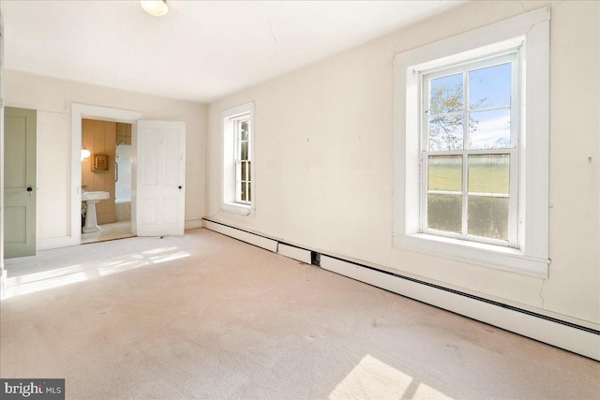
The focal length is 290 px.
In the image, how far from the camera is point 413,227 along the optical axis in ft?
9.37

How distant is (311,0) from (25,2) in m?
2.52

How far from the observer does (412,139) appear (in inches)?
111

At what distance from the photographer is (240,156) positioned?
566cm

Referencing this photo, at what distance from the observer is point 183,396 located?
4.88ft

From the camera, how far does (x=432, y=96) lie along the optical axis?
9.21 feet

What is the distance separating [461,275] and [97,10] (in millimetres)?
4051

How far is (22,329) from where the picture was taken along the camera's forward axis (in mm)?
2131

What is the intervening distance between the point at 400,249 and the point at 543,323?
3.84ft

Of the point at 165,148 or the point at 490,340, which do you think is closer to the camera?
the point at 490,340

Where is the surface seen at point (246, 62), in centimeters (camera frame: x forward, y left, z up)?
(379, 71, 182)

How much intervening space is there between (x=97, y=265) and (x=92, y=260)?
0.29m

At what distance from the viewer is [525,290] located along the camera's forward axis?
2156mm

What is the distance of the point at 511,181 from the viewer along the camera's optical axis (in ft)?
7.63

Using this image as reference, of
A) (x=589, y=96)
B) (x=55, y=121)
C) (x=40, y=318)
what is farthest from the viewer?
(x=55, y=121)

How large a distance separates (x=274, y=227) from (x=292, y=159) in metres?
1.09

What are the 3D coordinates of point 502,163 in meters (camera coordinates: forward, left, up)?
(2.38, -1.68, 0.30)

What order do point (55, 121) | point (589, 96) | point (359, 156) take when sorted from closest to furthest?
point (589, 96), point (359, 156), point (55, 121)

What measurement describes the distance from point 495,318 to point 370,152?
1850 mm

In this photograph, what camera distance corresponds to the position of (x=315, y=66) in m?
3.71

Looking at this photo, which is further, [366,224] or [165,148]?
[165,148]

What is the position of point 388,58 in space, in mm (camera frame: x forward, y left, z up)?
(2936, -905, 1446)

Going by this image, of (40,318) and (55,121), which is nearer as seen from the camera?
(40,318)
